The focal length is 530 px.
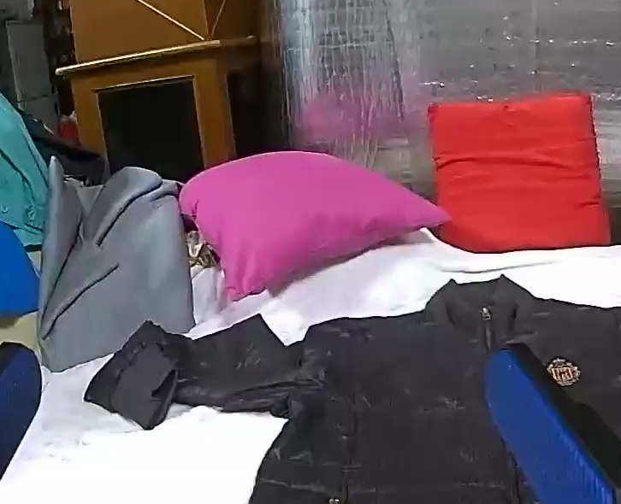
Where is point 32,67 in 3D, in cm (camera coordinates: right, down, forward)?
(-267.2, -175.3, 432.2)

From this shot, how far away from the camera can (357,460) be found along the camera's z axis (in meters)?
0.515

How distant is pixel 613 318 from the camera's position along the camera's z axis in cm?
67.1

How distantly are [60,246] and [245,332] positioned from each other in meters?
0.379

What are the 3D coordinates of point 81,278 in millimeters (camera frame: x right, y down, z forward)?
(-381, 52, 821)

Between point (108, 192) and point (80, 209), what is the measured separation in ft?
0.236

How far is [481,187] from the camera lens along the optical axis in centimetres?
111.2

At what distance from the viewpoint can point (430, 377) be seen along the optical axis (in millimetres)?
644

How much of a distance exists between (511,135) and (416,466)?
2.884ft

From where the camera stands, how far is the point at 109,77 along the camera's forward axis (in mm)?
1159

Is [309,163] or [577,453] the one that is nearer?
[577,453]

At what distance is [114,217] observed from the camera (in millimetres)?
922

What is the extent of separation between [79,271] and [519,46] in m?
1.089

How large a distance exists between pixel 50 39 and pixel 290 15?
4.537 meters

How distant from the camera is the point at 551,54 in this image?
1.115 m

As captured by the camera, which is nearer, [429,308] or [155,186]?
[429,308]

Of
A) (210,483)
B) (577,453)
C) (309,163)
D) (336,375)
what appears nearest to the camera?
(577,453)

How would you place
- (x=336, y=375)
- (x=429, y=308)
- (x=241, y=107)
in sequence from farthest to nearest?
(x=241, y=107) > (x=429, y=308) > (x=336, y=375)

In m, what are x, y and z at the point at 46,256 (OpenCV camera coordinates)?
(-0.443, 0.016, 0.807)

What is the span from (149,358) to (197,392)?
8.2cm

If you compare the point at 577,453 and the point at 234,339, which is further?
the point at 234,339

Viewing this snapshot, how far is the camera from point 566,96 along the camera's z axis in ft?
3.720

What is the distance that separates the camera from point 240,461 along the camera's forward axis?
1.777 feet
